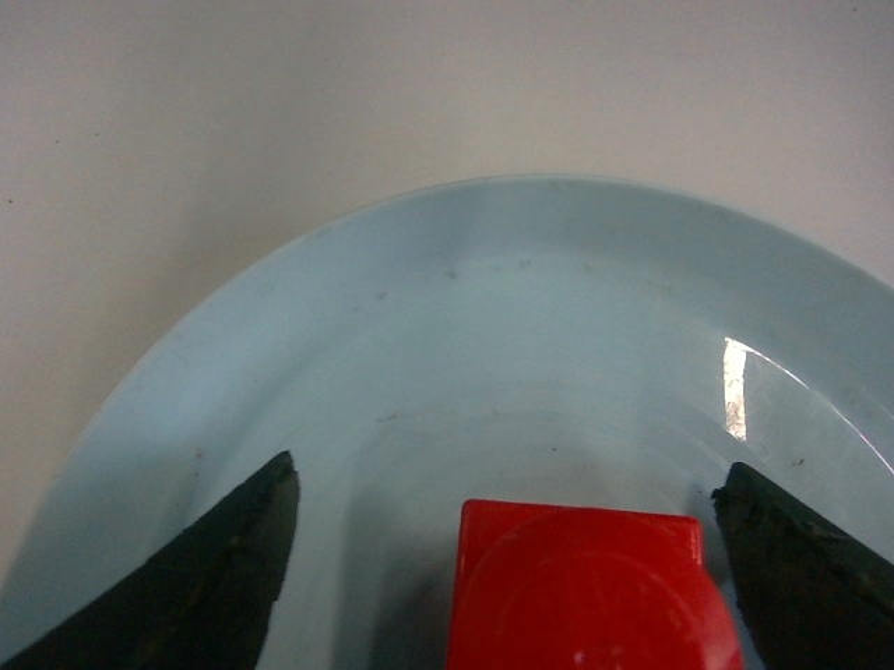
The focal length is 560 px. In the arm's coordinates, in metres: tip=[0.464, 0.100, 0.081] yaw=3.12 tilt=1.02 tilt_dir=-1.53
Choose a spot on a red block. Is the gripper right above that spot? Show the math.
Red block: pixel (563, 586)
Going straight down, the gripper lands at: (507, 487)
Offset right in the picture ≈ 0.007 m
Offset up in the picture ≈ -0.022 m
Picture right, in the arm's axes = (cos(yaw), sin(yaw)) = (cos(3.12), sin(3.12)) = (-1.000, 0.022)
Picture up, in the arm's axes = (-sin(yaw), cos(yaw)) = (-0.022, -1.000)
Move = offset right × picture right + offset up × picture up = 0.007 × (-1.000, 0.022) + (-0.022) × (-0.022, -1.000) = (-0.007, 0.022) m
New position = tip + move = (0.464, 0.100) + (-0.007, 0.022) = (0.457, 0.122) m
Length of the move = √((-0.007)² + 0.022²) = 0.023 m
Lined up (within 0.02 m)? 0.023 ≥ 0.02, so no
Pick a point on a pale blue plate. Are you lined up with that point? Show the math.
Pale blue plate: pixel (573, 341)
Going straight down, the gripper lands at: (507, 487)
Offset right in the picture ≈ 0.015 m
Offset up in the picture ≈ 0.030 m
Picture right, in the arm's axes = (cos(yaw), sin(yaw)) = (cos(3.12), sin(3.12)) = (-1.000, 0.022)
Picture up, in the arm's axes = (-sin(yaw), cos(yaw)) = (-0.022, -1.000)
Move = offset right × picture right + offset up × picture up = 0.015 × (-1.000, 0.022) + 0.030 × (-0.022, -1.000) = (-0.016, -0.030) m
New position = tip + move = (0.464, 0.100) + (-0.016, -0.030) = (0.448, 0.070) m
Length of the move = √((-0.016)² + (-0.030)²) = 0.034 m
Lined up (within 0.02 m)? 0.034 ≥ 0.02, so no
